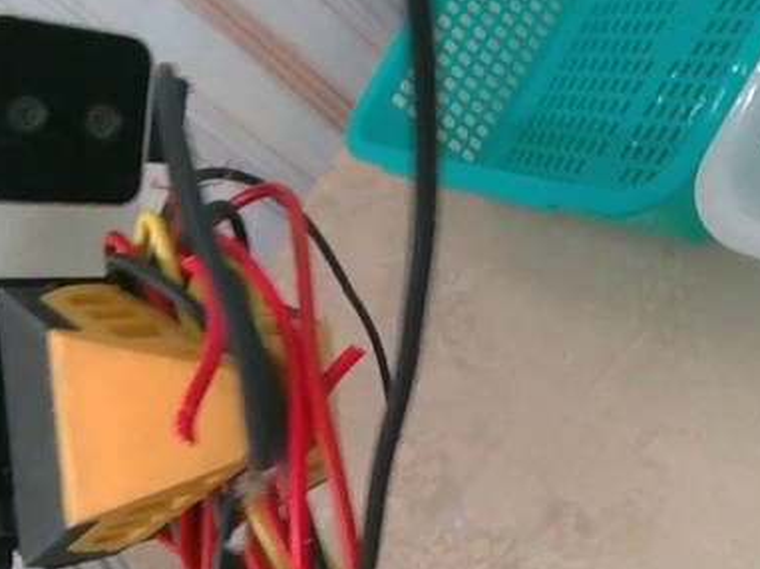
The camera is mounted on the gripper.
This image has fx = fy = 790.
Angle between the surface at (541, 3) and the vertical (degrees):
12
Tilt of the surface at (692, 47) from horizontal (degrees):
1
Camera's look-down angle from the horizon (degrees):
39
